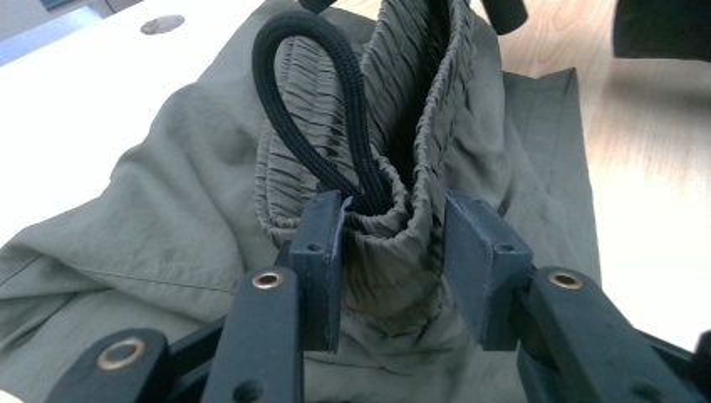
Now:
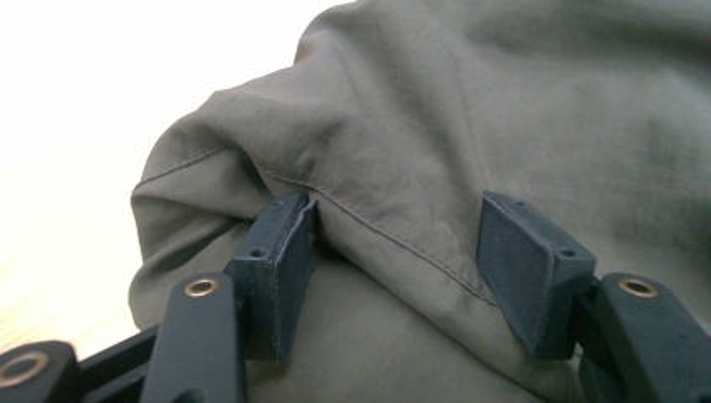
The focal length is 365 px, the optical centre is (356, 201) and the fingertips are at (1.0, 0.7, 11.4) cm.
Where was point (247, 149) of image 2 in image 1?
[60, 256]
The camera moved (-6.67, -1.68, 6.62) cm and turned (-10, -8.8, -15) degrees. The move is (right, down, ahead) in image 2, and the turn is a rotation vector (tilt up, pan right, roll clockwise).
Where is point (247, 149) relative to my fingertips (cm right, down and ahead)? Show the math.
Match in image 1: (60, 256)
Lens distortion: small
Without the rotation = (60, 256) rotated by (10, 8.8, 15) degrees = (146, 126)
Parallax in x = 146 - 247 = -101 px
Pixels from centre = 146 - 356 = -210 px
Depth = (focal length * move right - pixels from centre * move ahead) / parallax = (365 * (-6.67) - (-210) * 6.62) / (-101) = (-2434.55 - (-1390.2)) / (-101) = -1044.35 / (-101) = 10.3 cm
Right of the camera = (x - centre x) * depth / focal length = (247 - 356) * 10.3 / 365 = -3.1 cm
Down from the camera = (y - centre y) * depth / focal length = (149 - 201) * 10.3 / 365 = -1.5 cm
Offset = (right, down, depth) - fingertips = (-3.1, -1.5, 10.3) - (1.0, 0.7, 11.4) = (-4.1, -2.2, -1.1) cm
Between the fingers? no
